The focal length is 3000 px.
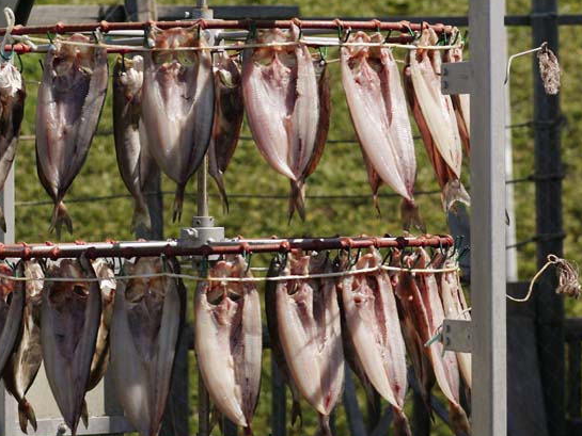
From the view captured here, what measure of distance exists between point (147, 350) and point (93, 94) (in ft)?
2.15

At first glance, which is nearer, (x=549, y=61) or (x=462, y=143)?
(x=549, y=61)

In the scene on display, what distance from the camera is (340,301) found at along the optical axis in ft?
22.6

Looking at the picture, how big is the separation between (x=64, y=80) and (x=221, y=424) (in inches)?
203

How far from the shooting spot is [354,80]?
22.7ft

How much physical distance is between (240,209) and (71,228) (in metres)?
14.5

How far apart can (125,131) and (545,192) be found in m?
6.87

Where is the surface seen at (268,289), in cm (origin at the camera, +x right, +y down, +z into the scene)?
(-5, 16, 682)

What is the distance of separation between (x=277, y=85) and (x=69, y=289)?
0.67m

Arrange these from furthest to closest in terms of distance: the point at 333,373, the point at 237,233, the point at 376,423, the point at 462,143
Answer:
the point at 237,233
the point at 376,423
the point at 462,143
the point at 333,373

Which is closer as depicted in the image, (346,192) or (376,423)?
(376,423)

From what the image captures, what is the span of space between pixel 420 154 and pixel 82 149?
12.9 metres

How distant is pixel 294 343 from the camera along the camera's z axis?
6683mm

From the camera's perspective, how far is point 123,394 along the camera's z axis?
6.68 m

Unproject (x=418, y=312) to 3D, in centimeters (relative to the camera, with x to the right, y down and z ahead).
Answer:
(31, 23, 722)

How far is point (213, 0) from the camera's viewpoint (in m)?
29.3

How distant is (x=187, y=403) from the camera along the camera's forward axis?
12648 mm

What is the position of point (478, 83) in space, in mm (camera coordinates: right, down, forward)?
(389, -278, 6205)

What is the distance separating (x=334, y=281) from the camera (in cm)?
686

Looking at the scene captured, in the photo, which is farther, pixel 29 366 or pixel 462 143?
pixel 462 143

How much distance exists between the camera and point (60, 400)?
6.73m

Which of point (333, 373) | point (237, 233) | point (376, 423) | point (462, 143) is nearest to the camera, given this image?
point (333, 373)

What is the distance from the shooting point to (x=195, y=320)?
6581 millimetres
